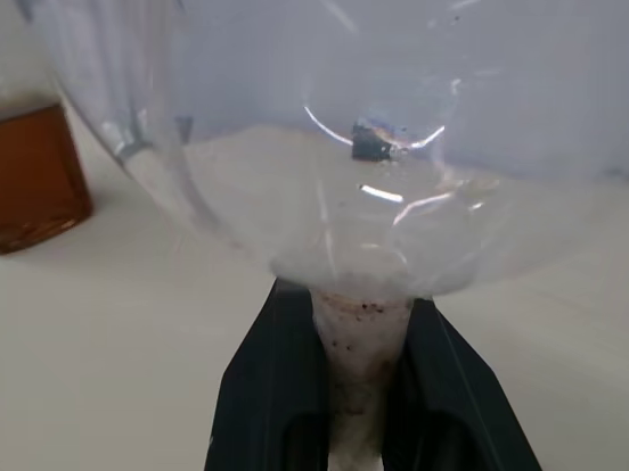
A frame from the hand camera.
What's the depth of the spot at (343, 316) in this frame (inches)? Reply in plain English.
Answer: From where the picture was taken, the spot at (343, 316) is about 2.5 inches away.
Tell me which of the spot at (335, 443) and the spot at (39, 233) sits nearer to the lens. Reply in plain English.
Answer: In the comparison between the spot at (335, 443) and the spot at (39, 233), the closer to the camera is the spot at (335, 443).
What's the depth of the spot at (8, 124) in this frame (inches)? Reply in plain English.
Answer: The spot at (8, 124) lies at roughly 8.0 inches from the camera.
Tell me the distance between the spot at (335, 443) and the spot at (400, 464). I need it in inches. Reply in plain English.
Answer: Going straight from the spot at (335, 443) to the spot at (400, 464) covers 0.4 inches.
